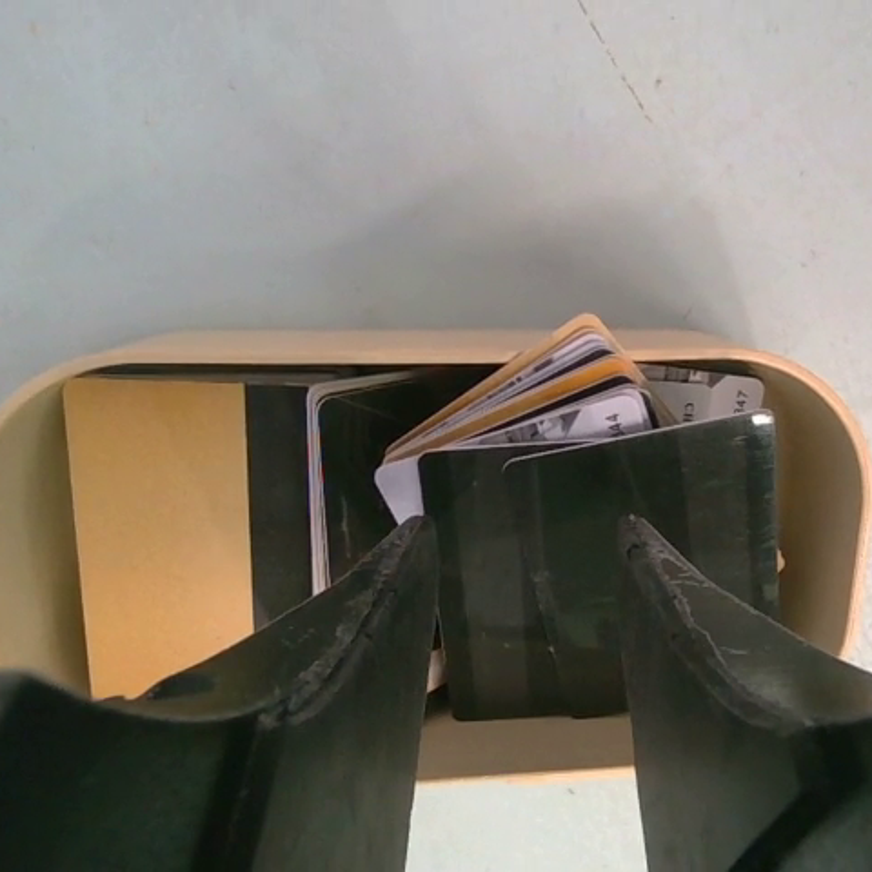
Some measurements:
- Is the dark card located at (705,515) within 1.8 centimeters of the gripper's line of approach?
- no
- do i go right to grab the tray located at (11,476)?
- no
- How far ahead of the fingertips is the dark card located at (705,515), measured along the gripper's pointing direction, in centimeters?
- 0.8 centimeters
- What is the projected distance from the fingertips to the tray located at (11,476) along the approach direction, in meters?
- 0.012 meters
